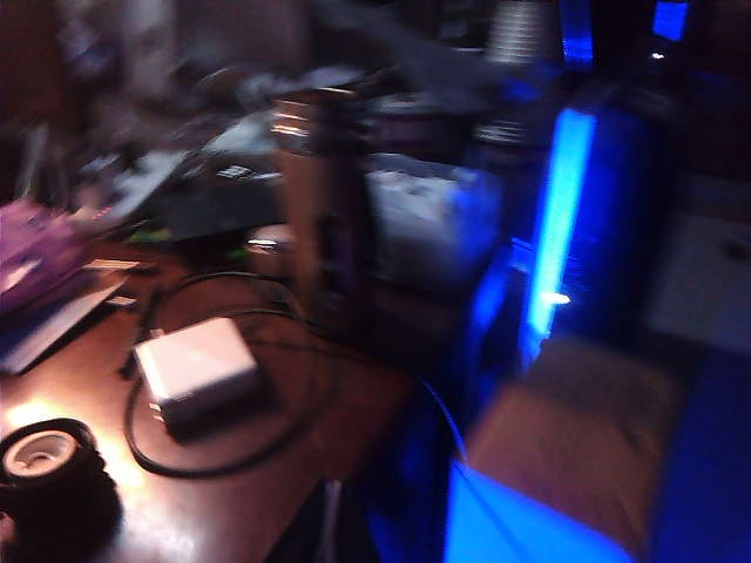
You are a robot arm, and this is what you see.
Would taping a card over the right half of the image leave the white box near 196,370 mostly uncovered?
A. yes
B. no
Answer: A
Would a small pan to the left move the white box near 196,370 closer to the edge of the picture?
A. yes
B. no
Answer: B
